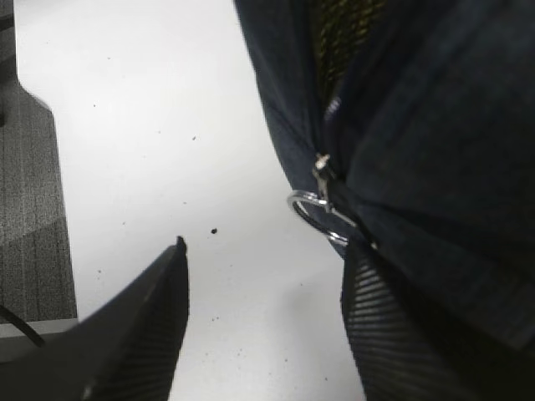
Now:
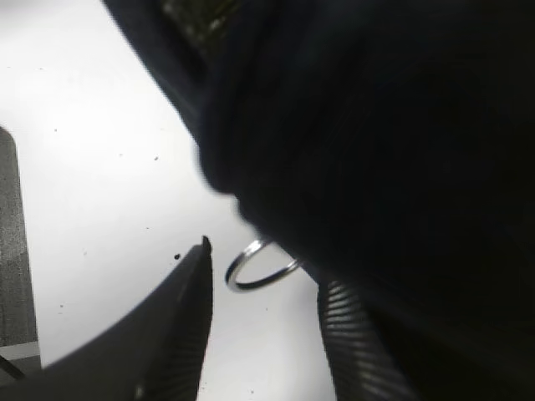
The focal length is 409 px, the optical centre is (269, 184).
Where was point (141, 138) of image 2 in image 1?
[180, 117]
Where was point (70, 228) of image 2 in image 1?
[109, 199]
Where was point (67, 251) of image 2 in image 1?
[105, 220]
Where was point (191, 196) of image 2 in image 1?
[228, 175]
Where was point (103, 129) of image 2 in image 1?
[142, 108]
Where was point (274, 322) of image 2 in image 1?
[308, 296]
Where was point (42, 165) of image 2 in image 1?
[81, 138]
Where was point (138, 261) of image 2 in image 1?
[175, 232]
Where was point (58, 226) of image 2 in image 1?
[96, 196]
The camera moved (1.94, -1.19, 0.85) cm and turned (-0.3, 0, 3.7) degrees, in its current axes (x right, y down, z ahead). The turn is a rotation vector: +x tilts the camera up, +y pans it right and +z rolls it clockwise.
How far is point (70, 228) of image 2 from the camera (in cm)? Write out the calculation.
In image 1: (109, 199)
Lens distortion: small
Without the rotation = (109, 199) rotated by (0.3, 0, -3.7) degrees = (110, 207)
Disparity in x = 110 − 70 = 40 px
Pixels from centre = 110 − 269 = -159 px
Depth = (focal length × move right − pixels from centre × move ahead) / disparity = (409 × 1.94 − (-159) × 0.85) / 40 = (793.46 − (-135.15)) / 40 = 928.61 / 40 = 23.2 cm
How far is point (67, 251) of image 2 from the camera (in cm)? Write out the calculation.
In image 1: (105, 220)
Lens distortion: small
Without the rotation = (105, 220) rotated by (0.3, 0, -3.7) degrees = (108, 228)
Disparity in x = 108 − 67 = 41 px
Pixels from centre = 108 − 269 = -161 px
Depth = (focal length × move right − pixels from centre × move ahead) / disparity = (409 × 1.94 − (-161) × 0.85) / 41 = (793.46 − (-136.85)) / 41 = 930.31 / 41 = 22.7 cm
